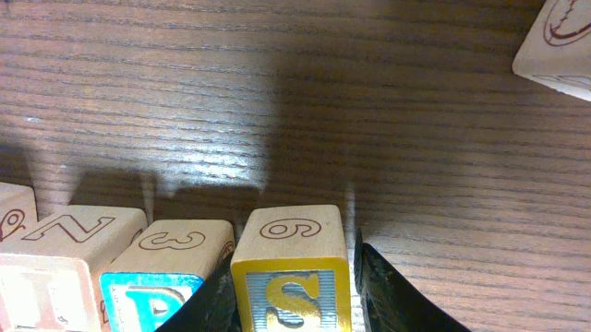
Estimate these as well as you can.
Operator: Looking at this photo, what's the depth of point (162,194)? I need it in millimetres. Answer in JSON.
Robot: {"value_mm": 103}
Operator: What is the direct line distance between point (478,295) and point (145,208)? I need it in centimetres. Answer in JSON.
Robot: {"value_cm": 12.4}
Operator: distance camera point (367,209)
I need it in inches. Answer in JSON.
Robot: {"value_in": 4.0}
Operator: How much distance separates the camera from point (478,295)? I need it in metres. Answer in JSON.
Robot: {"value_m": 0.108}
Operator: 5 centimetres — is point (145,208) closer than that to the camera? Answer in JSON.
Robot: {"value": false}
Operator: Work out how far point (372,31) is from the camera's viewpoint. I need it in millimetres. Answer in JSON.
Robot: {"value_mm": 84}
